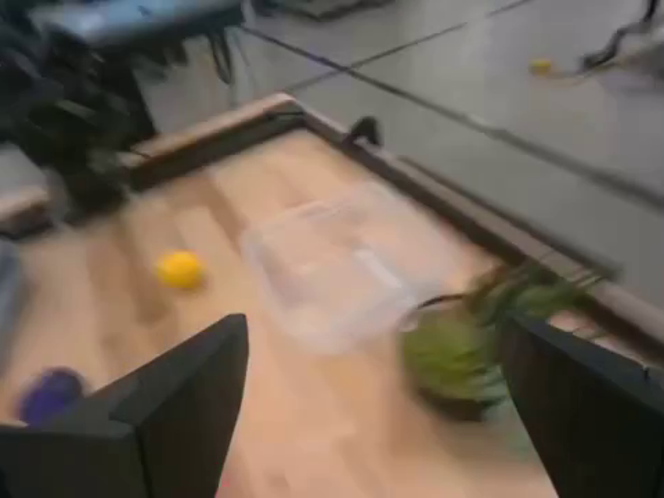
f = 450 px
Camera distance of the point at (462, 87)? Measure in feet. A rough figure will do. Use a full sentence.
From where the picture was taken, the point at (462, 87) is about 10 feet away.

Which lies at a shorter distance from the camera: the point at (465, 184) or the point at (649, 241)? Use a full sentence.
Between the point at (465, 184) and the point at (649, 241), the one closer to the camera is the point at (649, 241).

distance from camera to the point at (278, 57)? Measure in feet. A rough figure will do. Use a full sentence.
From where the picture was taken, the point at (278, 57) is about 13 feet away.

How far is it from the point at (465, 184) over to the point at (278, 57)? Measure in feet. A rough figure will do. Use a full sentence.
distance from the point at (465, 184) to the point at (278, 57) is roughly 8 feet

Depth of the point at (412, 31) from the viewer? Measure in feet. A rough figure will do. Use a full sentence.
The camera is separated from the point at (412, 31) by 13 feet.

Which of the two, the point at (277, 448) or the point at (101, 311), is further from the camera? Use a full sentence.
Comparing how far the point at (277, 448) and the point at (101, 311) are from the camera, the farther is the point at (101, 311).

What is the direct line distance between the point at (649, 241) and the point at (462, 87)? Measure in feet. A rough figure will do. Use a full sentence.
In the real scene, the point at (649, 241) and the point at (462, 87) are separated by 5 feet, point to point.

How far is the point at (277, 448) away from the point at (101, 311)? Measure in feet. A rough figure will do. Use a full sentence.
The 3D distance between the point at (277, 448) and the point at (101, 311) comes to 1 foot.

